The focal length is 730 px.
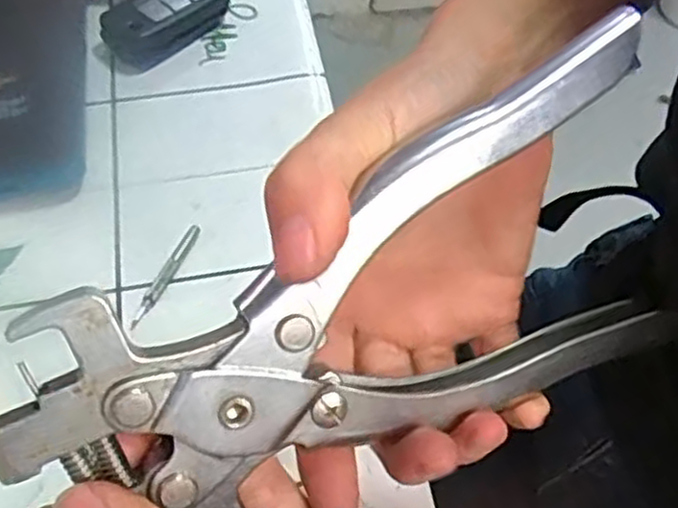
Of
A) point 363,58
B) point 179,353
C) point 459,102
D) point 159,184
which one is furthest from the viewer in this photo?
point 363,58

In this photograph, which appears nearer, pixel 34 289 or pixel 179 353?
pixel 179 353

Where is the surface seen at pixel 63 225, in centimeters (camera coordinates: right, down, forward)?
(-11.8, -1.2, 32.2)

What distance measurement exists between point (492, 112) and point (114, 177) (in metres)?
0.203

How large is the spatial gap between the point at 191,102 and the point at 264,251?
0.100 m

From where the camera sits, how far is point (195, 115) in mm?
364

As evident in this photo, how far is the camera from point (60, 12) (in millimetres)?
403

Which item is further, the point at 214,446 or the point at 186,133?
the point at 186,133

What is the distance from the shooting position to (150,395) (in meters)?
0.171

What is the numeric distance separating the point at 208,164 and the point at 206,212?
29 mm

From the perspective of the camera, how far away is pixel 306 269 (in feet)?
0.539

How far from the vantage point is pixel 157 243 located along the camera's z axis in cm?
31.5

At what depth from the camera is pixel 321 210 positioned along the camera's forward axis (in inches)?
6.58

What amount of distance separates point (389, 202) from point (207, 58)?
0.235 meters

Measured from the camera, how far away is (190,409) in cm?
17.3

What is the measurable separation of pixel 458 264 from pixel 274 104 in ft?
0.574

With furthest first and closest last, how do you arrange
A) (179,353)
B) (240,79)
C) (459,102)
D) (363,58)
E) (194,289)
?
(363,58)
(240,79)
(194,289)
(459,102)
(179,353)

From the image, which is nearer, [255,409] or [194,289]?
[255,409]

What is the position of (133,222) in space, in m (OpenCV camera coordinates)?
(-0.088, -0.013, 0.321)

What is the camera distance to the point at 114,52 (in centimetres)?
38.3

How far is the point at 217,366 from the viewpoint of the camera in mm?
175

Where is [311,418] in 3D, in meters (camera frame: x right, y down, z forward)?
(-0.007, 0.042, 0.184)

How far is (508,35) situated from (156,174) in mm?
179
